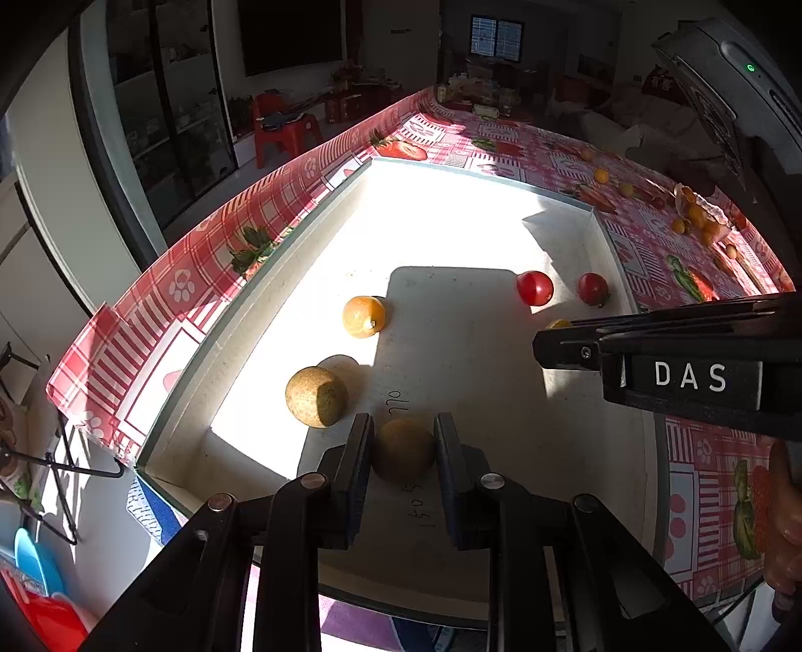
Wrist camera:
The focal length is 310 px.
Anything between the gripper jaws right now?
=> A round brownish fruit
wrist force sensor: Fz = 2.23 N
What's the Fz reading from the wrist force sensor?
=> The wrist force sensor reads an Fz of 2.23 N.
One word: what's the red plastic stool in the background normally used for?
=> Sitting
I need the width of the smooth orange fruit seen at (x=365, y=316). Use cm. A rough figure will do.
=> 2 cm
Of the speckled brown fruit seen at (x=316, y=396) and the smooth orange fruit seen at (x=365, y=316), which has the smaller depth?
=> the speckled brown fruit
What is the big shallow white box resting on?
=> The box is resting on a table covered with a red and white patterned cloth.
